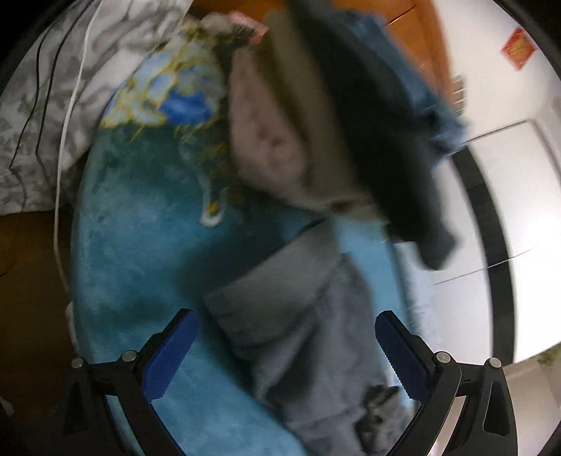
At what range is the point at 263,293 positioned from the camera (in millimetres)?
136

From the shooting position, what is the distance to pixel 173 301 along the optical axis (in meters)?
0.12

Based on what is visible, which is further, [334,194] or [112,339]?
[334,194]

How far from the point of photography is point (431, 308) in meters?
0.71

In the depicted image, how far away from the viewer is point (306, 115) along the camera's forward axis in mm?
182

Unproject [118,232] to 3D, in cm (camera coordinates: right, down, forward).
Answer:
(-10.5, -0.9, 10.6)

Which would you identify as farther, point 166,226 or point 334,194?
point 334,194

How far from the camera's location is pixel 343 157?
17.0cm

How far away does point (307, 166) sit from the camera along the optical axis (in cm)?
19.0

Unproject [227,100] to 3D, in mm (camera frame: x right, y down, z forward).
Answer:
(-71, -183, 218)

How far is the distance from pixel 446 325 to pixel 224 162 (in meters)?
2.07

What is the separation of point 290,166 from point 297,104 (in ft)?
0.24

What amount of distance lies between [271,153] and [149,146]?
11.3 cm

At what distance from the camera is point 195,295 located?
138 millimetres

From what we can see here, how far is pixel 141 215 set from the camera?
121 mm

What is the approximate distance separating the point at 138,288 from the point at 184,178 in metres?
0.09

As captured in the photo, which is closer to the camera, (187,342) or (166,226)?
(187,342)
